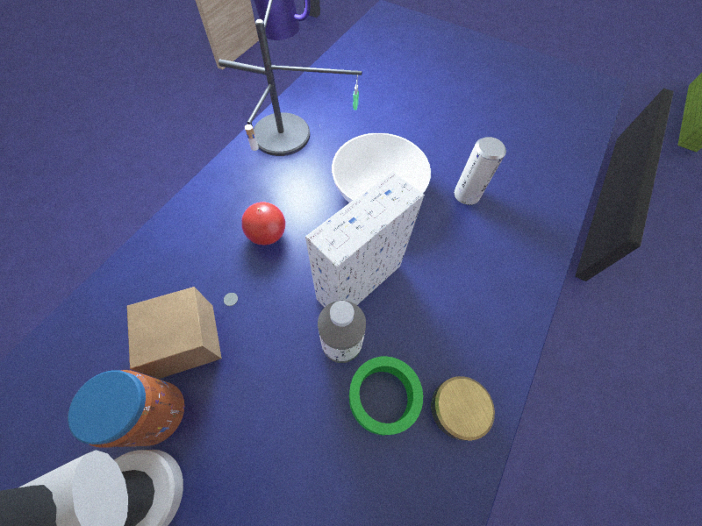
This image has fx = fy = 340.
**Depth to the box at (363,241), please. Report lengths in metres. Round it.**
The camera is separated from the box at (363,241) by 0.41 meters.

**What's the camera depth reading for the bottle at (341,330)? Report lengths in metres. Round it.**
The depth of the bottle at (341,330) is 0.44 meters.

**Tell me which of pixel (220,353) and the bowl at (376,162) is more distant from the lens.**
Between pixel (220,353) and the bowl at (376,162), the greater distance from the camera belongs to the bowl at (376,162).

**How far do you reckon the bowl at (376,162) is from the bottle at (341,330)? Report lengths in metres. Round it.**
The bowl at (376,162) and the bottle at (341,330) sit about 0.42 meters from each other.

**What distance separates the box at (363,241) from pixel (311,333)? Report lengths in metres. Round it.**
The vector from the box at (363,241) to pixel (311,333) has a length of 0.23 meters.

